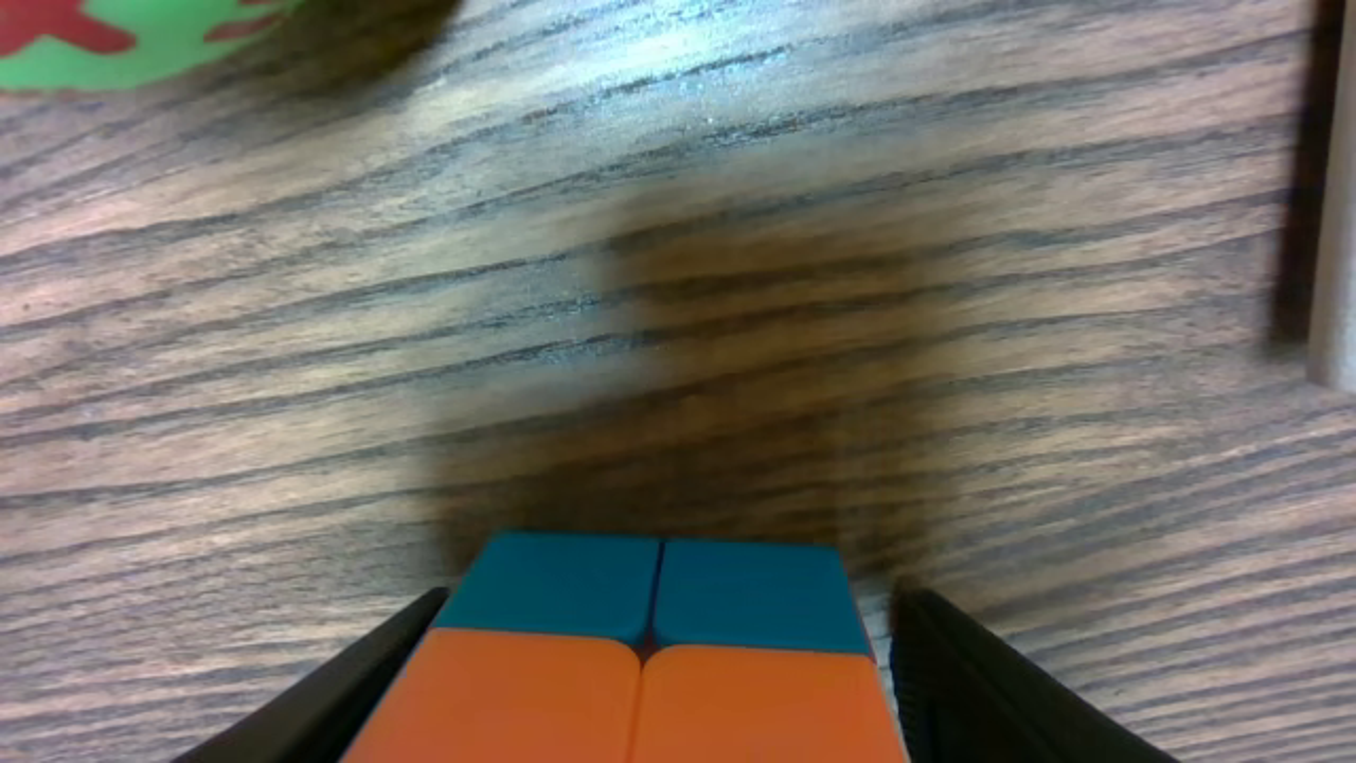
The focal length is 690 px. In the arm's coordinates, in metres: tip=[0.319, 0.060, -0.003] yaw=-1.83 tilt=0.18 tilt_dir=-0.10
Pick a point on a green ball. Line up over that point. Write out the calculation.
Green ball: pixel (77, 43)
Going straight down, the gripper lands at: (672, 599)
Error right in the picture ≈ -0.045 m
Error up in the picture ≈ 0.069 m
Picture right, in the arm's axes = (cos(yaw), sin(yaw)) = (cos(-1.83), sin(-1.83)) = (-0.256, -0.967)
Picture up, in the arm's axes = (-sin(yaw), cos(yaw)) = (0.967, -0.256)
Move = error right · picture right + error up · picture up = -0.045 · (-0.256, -0.967) + 0.069 · (0.967, -0.256) = (0.078, 0.026) m
New position = tip + move = (0.319, 0.060) + (0.078, 0.026) = (0.397, 0.086) m
Distance to move = √(0.078² + 0.026²) = 0.082 m
Lined up already (within 0.02 m)? 0.082 ≥ 0.02, so no
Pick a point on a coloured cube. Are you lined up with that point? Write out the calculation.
Coloured cube: pixel (751, 594)
Going straight down, the gripper lands at: (672, 599)
Error right in the picture ≈ 0.010 m
Error up in the picture ≈ 0.011 m
Picture right, in the arm's axes = (cos(yaw), sin(yaw)) = (cos(-1.83), sin(-1.83)) = (-0.256, -0.967)
Picture up, in the arm's axes = (-sin(yaw), cos(yaw)) = (0.967, -0.256)
Move = error right · picture right + error up · picture up = 0.010 · (-0.256, -0.967) + 0.011 · (0.967, -0.256) = (0.008, -0.012) m
New position = tip + move = (0.319, 0.060) + (0.008, -0.012) = (0.327, 0.048) m
Distance to move = √(0.008² + (-0.012)²) = 0.014 m
Lined up (within 0.02 m)? 0.014 < 0.02, so yes
